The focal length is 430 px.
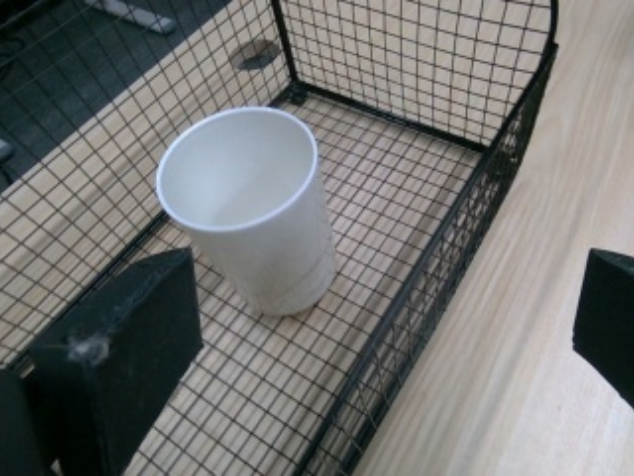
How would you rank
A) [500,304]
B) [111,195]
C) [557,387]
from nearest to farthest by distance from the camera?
[557,387], [500,304], [111,195]

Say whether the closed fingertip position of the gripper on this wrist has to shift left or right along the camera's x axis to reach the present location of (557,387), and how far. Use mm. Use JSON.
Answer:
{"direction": "right", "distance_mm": 113}

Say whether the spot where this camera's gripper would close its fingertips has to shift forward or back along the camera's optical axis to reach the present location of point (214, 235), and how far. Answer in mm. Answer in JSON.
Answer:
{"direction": "forward", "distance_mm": 65}

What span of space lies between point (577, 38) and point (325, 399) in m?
0.377

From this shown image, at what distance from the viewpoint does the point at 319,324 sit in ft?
0.865

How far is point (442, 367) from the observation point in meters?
0.240

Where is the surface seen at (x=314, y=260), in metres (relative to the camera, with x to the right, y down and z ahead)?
(-0.001, 0.012, 0.222)

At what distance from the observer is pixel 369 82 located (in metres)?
0.378

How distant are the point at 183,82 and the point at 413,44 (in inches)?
8.65

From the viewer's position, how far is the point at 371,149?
0.334m

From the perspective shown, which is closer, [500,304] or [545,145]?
[500,304]

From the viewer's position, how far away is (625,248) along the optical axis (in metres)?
0.258

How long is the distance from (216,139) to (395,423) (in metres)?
0.176

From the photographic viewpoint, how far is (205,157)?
0.729ft

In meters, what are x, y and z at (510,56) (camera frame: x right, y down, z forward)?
(0.172, -0.162, 0.370)

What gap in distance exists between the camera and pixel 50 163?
0.380 meters

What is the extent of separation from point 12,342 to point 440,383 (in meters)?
0.274

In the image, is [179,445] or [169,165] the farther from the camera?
[179,445]

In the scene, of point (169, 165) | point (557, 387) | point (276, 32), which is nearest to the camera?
point (169, 165)

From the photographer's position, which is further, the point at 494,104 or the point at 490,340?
the point at 494,104

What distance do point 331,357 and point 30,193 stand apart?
11.31 inches

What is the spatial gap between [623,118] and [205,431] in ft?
1.198

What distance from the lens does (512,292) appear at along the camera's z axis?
0.841ft

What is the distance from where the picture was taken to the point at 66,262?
1.057 feet

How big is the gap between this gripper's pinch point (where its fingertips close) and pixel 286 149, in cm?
13.0

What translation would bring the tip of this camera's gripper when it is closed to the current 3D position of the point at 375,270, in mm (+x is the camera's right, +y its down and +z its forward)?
(20, 14, 165)

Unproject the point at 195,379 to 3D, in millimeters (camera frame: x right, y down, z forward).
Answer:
(-70, 83, 256)
